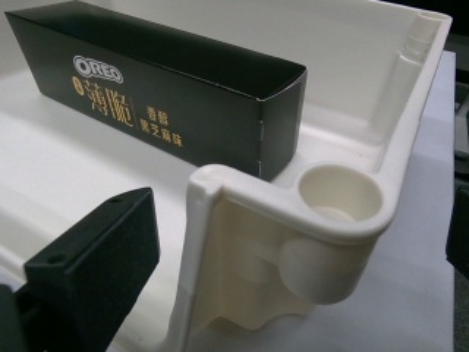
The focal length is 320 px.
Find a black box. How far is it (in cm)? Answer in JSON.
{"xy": [201, 96], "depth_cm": 14.9}
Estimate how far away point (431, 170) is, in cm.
20.2
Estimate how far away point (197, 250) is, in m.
0.06
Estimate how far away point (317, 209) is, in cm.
7.0
